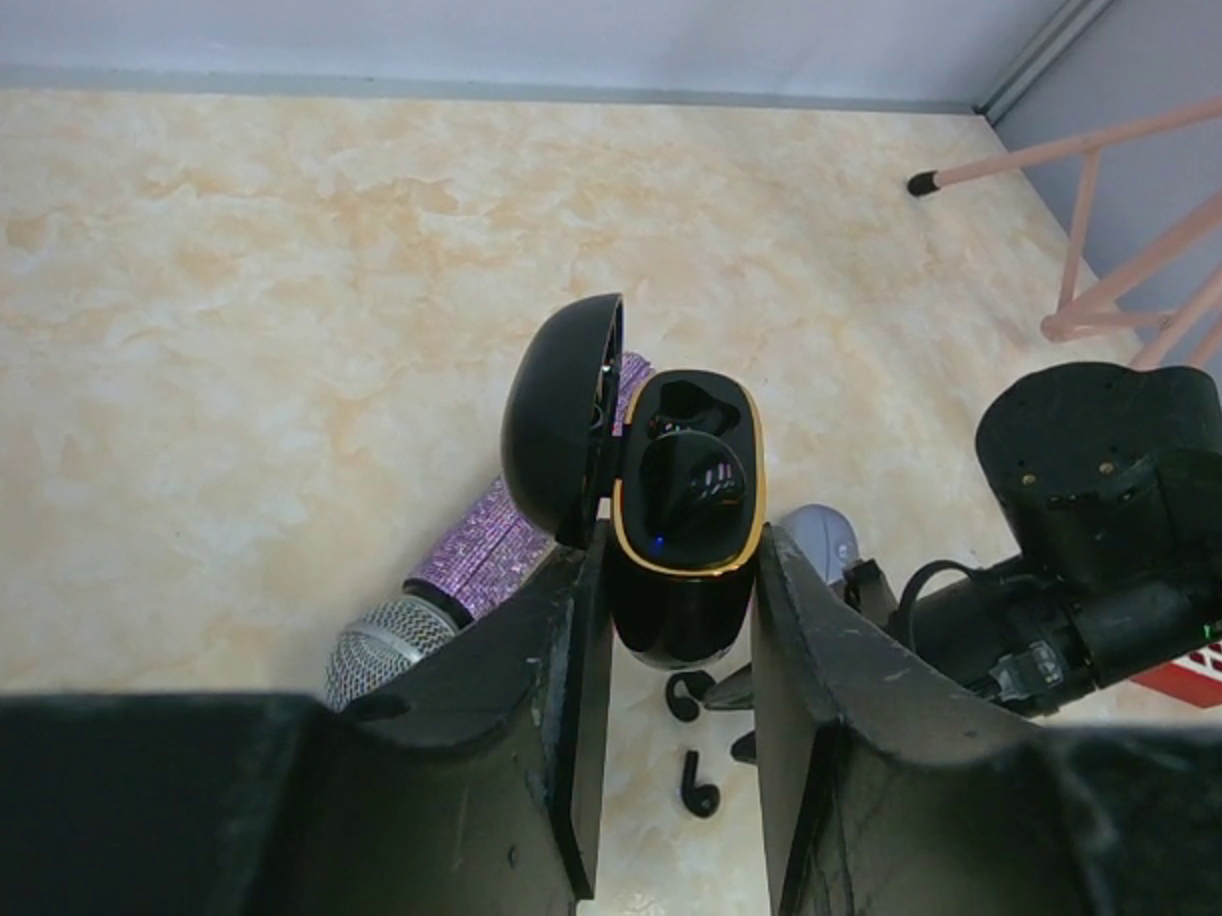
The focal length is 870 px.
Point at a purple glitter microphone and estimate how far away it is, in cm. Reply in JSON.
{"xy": [485, 557], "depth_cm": 37.4}
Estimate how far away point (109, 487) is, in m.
0.359
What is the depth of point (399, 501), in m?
0.414
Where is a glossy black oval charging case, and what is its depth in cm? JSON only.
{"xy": [679, 471], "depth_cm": 12.3}
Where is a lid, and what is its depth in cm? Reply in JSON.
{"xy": [561, 407], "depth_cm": 12.1}
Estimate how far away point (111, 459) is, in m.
0.364
